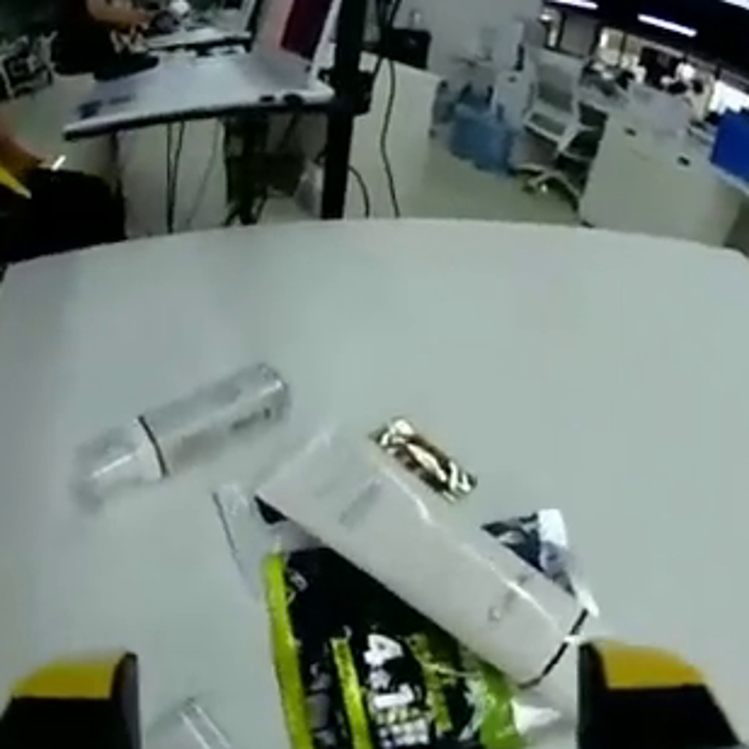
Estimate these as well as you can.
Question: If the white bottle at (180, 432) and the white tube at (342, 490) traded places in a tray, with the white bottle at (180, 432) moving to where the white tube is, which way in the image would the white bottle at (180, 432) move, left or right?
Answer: right

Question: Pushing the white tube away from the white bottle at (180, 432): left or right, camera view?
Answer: right

